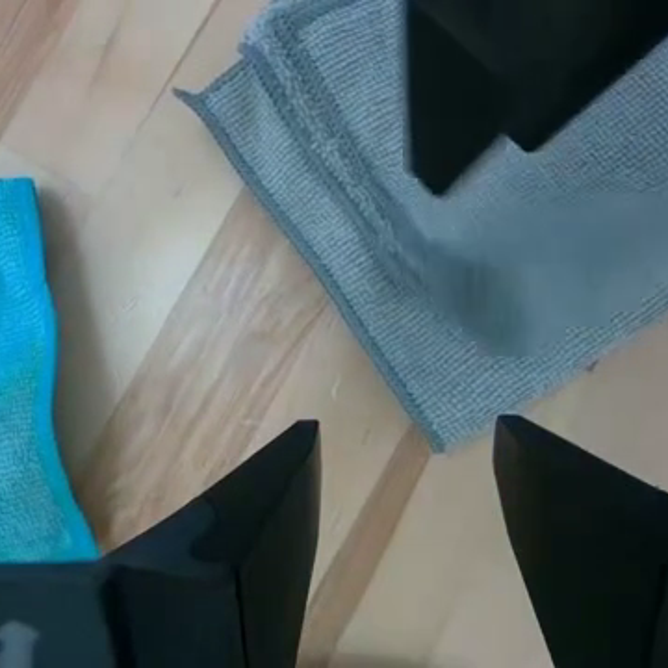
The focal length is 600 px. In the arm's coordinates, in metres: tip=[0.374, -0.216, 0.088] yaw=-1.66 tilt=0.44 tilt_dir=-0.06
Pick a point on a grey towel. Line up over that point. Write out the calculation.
Grey towel: pixel (494, 281)
Where the gripper would land: (384, 423)
Error right in the picture ~ 0.035 m
Error up in the picture ~ 0.045 m
Picture right, in the arm's axes = (cos(yaw), sin(yaw)) = (cos(-1.66), sin(-1.66)) = (-0.089, -0.996)
Picture up, in the arm's axes = (-sin(yaw), cos(yaw)) = (0.996, -0.089)
Move = error right * picture right + error up * picture up = 0.035 * (-0.089, -0.996) + 0.045 * (0.996, -0.089) = (0.042, -0.039) m
New position = tip + move = (0.374, -0.216) + (0.042, -0.039) = (0.416, -0.255) m
Length of the move = sqrt(0.042**2 + (-0.039)**2) = 0.057 m
Already lined up (within 0.02 m)? 0.057 >= 0.02, so no
